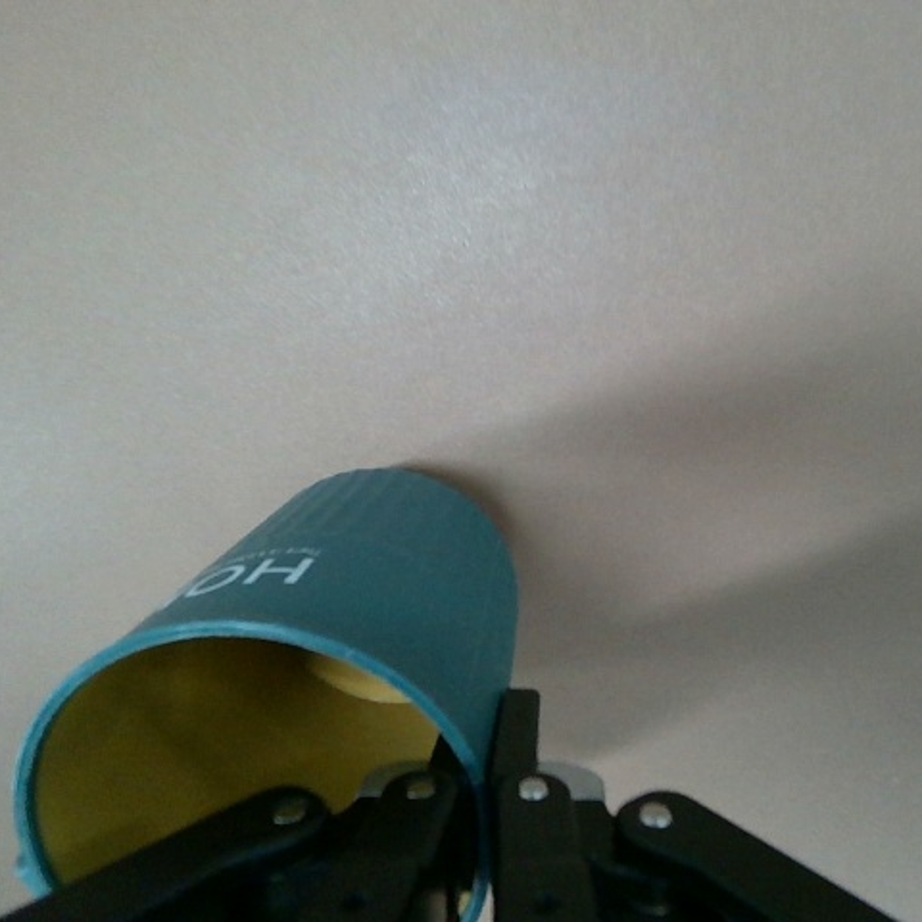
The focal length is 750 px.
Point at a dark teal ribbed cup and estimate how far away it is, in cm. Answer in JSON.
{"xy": [344, 638], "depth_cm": 11.8}
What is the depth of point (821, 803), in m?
0.225
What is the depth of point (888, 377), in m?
0.196
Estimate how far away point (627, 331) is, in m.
0.202
